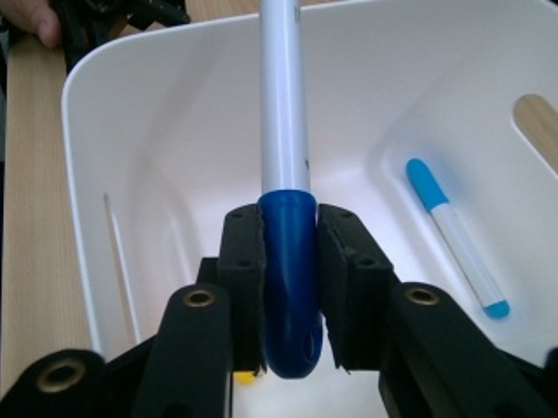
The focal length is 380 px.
[request] How big is the depth gap between the spot at pixel (27, 107) and the spot at pixel (187, 103) in inches?
[reply] 4.5 inches.
[request] Tell me the distance between the camera and the spot at pixel (58, 93). Give it in inches.
[reply] 12.9 inches.
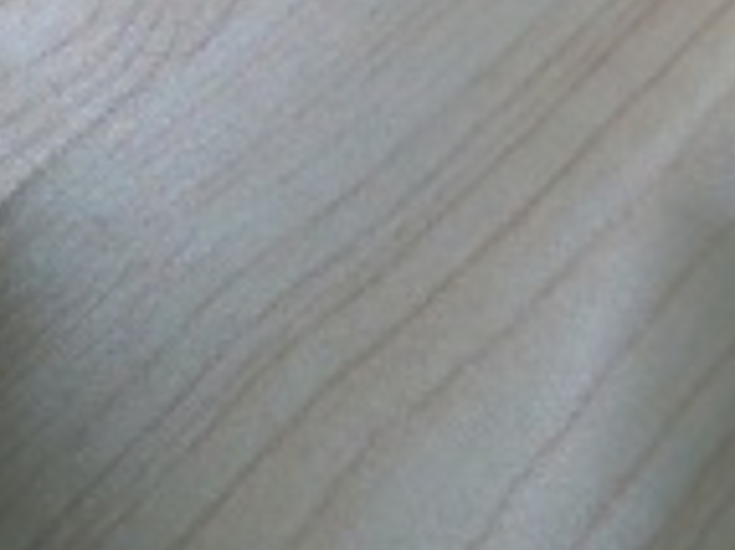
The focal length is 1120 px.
[request] Tell me the distance between the camera and the spot at pixel (557, 388). Give it in inches.
[reply] 4.8 inches.
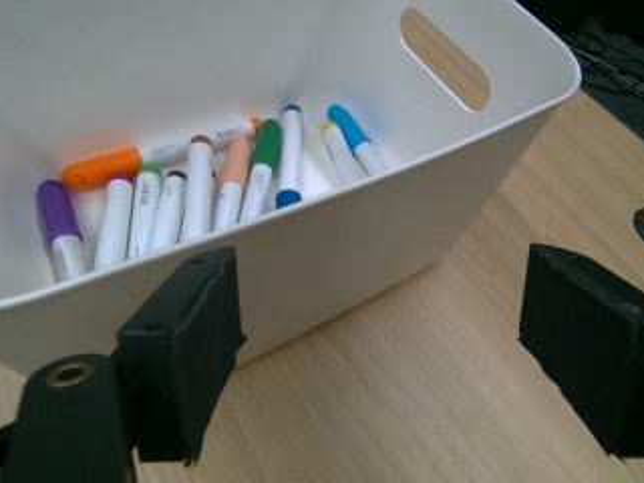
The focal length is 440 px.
[request] Tell me the distance between the camera and the spot at pixel (95, 429). Give it in inches.
[reply] 2.1 inches.
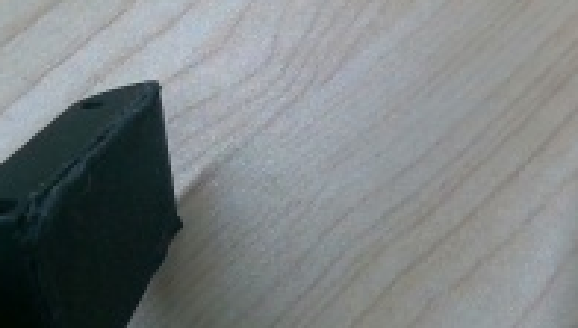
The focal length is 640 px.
[request] Tell me the distance between the camera and the spot at pixel (213, 81). Give it in inches.
[reply] 5.3 inches.
